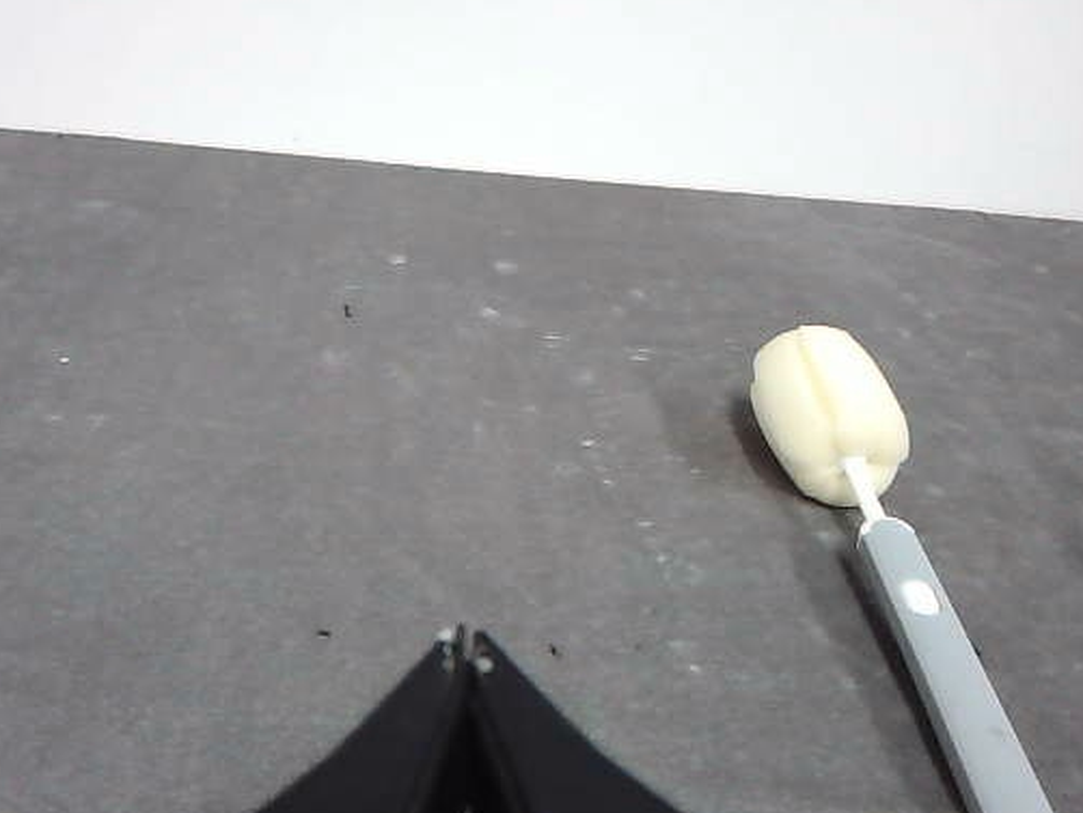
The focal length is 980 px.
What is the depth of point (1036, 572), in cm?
37.6
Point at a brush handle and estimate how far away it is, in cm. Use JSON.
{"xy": [1006, 801], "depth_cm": 26.1}
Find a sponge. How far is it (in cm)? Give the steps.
Position in the image: (825, 402)
Opposite edges: (769, 444), (887, 385)
Size in pixels = sqrt((887 - 769)**2 + (444 - 385)**2) = 132 px
Actual size ~ 5.1 cm
Distance from the camera = focal length * actual size / size in pixels = 980 * 5.1 / 132 = 37.9 cm
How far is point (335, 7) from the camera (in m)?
0.66
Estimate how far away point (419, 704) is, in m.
0.11
